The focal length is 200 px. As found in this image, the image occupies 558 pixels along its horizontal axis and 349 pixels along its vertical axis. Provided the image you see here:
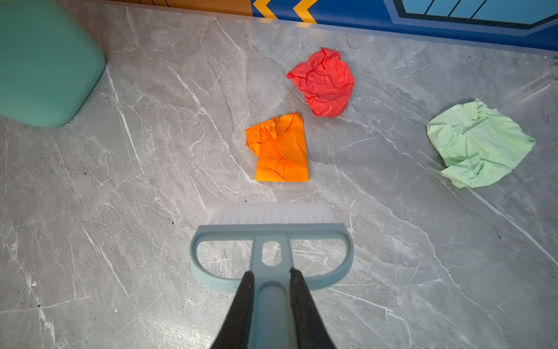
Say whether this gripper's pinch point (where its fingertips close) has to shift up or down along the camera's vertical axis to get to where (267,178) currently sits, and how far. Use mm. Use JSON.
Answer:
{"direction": "up", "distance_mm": 37}

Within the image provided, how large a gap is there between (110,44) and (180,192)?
34.9 cm

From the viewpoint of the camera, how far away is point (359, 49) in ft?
1.16

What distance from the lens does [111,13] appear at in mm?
429

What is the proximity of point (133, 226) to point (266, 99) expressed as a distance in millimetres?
281

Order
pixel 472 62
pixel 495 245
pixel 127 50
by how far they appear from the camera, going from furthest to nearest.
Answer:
pixel 127 50 → pixel 472 62 → pixel 495 245

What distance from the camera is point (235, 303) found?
0.07 metres

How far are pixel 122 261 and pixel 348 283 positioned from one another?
0.32m

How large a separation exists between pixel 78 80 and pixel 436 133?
593mm

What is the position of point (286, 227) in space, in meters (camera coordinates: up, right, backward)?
(-0.033, 0.009, -0.117)

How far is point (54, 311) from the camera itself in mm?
271

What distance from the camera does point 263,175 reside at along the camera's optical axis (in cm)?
28.9

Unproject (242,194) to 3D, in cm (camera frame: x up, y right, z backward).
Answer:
(-3.6, -4.5, -29.8)

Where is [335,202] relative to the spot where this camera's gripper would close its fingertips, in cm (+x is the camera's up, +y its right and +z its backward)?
(0.5, 9.3, -18.9)

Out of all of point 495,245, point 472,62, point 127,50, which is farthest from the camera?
point 127,50

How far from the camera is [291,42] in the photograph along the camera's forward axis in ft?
1.21

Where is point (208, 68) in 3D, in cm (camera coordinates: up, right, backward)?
(17.4, -11.8, -36.6)

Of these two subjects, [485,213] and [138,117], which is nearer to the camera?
[485,213]

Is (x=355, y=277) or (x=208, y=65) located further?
(x=208, y=65)

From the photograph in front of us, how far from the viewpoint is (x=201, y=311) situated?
25.7 centimetres

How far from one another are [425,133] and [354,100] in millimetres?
114

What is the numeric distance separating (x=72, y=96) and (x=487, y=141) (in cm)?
65.6

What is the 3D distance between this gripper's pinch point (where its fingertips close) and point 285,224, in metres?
0.03

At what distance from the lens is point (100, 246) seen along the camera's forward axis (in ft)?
0.95

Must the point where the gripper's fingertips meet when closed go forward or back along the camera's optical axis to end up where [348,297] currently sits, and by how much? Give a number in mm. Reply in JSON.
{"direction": "forward", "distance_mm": 154}

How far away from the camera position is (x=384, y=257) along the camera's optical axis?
0.846ft
